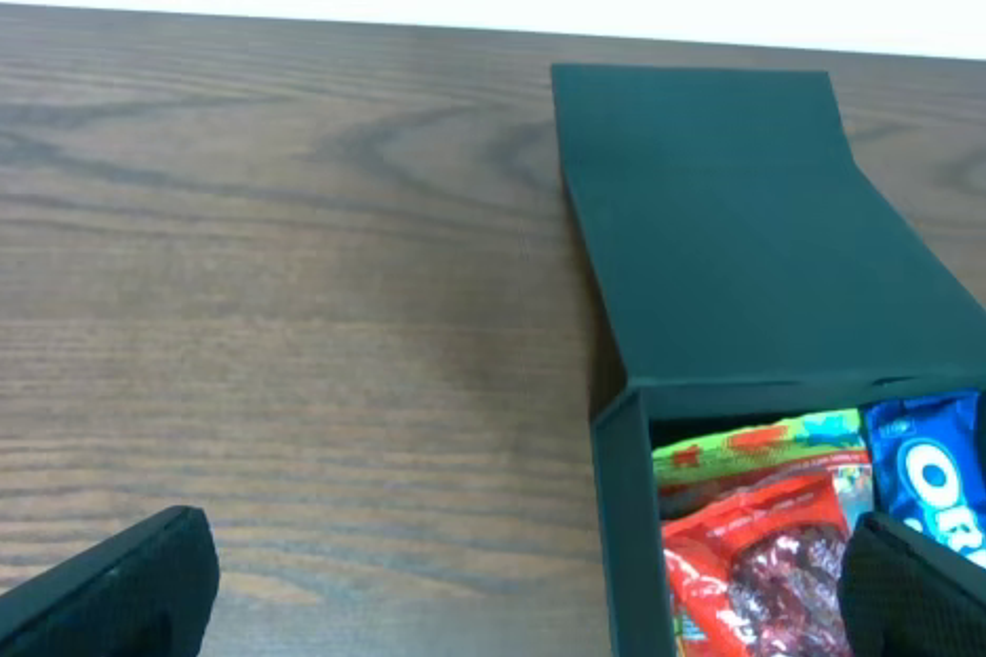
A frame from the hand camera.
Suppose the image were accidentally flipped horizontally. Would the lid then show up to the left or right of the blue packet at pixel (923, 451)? right
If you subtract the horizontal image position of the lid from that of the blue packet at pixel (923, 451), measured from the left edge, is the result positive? yes
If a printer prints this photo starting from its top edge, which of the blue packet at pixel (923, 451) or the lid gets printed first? the lid
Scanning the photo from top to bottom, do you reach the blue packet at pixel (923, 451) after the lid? yes
